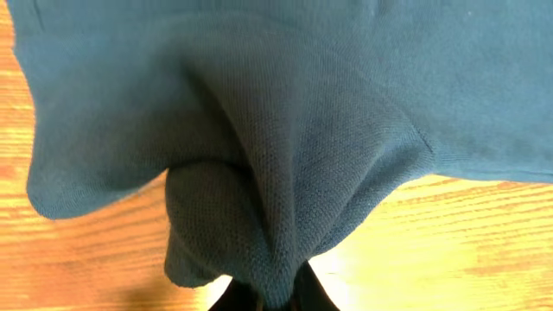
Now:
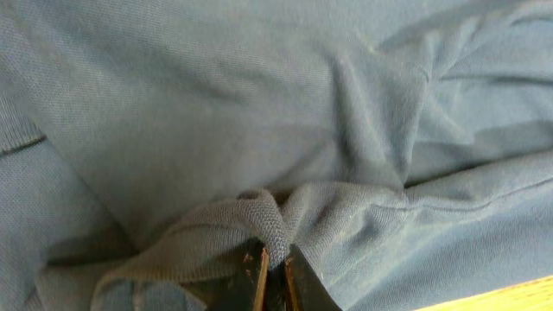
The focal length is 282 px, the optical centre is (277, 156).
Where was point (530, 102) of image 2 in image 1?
out of view
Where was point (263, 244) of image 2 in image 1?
on the gripper
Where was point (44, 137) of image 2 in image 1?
out of view
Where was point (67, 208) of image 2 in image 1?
out of view
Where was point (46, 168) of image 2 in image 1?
out of view
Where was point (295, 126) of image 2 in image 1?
out of view
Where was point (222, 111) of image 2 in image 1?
out of view
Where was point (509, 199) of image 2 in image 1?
out of view
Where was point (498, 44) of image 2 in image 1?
out of view
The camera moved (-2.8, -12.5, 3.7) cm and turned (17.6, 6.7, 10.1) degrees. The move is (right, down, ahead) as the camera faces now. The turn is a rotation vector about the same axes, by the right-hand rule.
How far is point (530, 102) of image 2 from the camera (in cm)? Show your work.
Same point in image 1: out of view, so can't triangulate
Estimated depth: about 22.7 cm
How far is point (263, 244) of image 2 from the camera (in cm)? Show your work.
Same point in image 1: it moves with the camera, so can't triangulate
Estimated depth: about 8.9 cm
